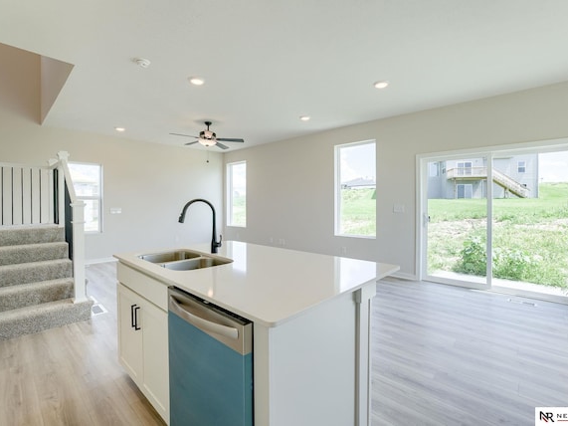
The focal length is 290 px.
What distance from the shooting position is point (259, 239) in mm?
7089

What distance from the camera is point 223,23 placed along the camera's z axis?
229cm

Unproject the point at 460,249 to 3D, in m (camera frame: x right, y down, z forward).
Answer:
(2.59, 0.53, 4.22)

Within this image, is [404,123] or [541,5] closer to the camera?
[541,5]

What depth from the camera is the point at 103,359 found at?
7.68 ft

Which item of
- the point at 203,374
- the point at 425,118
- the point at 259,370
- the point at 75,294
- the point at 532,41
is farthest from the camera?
the point at 425,118

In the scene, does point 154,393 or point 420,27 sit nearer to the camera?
point 154,393

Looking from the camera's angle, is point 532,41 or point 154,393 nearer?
point 154,393

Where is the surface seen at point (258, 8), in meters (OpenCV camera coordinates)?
(-0.19, -1.49, 2.11)

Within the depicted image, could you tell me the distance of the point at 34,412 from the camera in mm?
1768

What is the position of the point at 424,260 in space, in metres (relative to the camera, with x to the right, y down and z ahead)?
(2.19, 0.74, 4.48)

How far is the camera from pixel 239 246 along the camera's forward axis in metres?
2.49

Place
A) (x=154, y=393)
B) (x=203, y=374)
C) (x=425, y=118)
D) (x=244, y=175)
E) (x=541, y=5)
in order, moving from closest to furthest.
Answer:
(x=203, y=374) → (x=154, y=393) → (x=541, y=5) → (x=425, y=118) → (x=244, y=175)

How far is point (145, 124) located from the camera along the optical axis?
5.17m

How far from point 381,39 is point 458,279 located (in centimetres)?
347

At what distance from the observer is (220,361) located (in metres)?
1.12

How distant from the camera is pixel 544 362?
2187 mm

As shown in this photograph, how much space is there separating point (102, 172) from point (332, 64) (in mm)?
5206

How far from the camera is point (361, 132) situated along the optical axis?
5142 mm

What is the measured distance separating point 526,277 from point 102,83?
228 inches

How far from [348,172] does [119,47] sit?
13.2ft

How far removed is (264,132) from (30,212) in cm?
443

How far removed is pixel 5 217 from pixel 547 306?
806 centimetres
